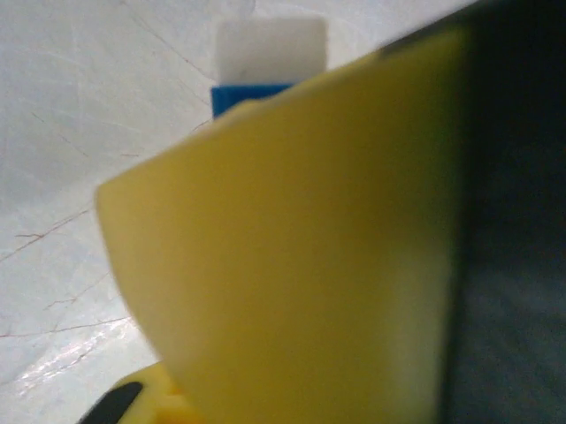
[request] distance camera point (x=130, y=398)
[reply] 5.8cm from the camera.
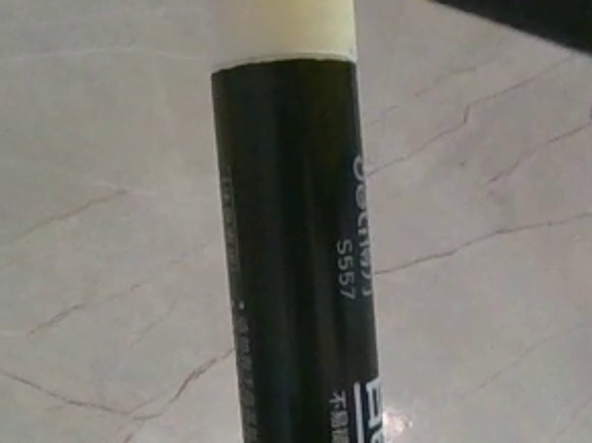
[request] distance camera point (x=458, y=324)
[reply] 18.4cm from the camera.
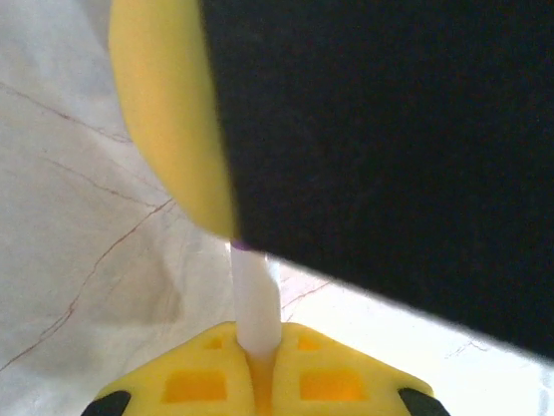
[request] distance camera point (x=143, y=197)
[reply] 7.9cm from the camera.
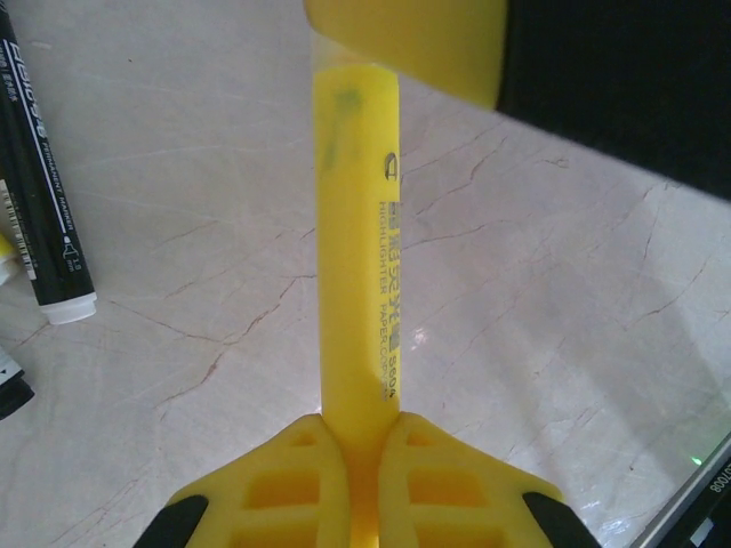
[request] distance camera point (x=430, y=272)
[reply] 19.7cm from the camera.
